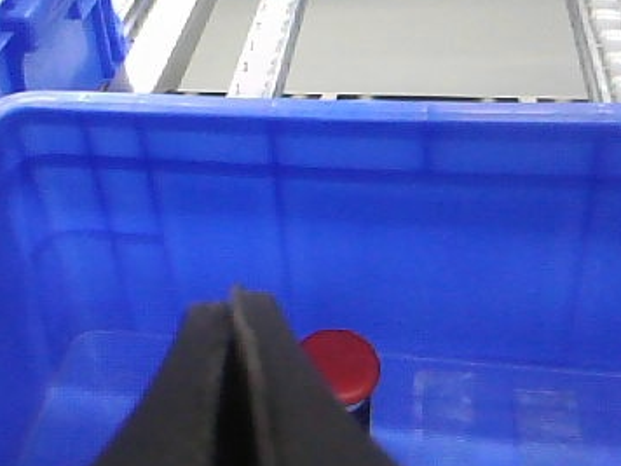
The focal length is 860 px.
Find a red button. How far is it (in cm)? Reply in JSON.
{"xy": [346, 358], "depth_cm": 37.7}
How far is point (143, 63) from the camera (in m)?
0.74
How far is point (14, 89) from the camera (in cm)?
55.9
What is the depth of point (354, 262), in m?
0.43
